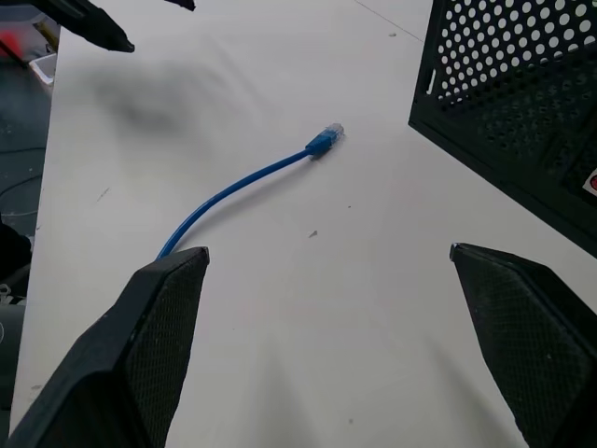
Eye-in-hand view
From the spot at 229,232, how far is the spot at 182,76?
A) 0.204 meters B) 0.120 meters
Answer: A) 0.204 meters
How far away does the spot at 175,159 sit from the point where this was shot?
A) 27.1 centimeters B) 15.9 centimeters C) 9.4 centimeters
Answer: A) 27.1 centimeters
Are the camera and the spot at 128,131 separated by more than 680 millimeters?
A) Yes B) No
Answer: B) No
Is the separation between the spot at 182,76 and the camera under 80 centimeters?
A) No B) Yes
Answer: B) Yes
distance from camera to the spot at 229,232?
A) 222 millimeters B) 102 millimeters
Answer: A) 222 millimeters
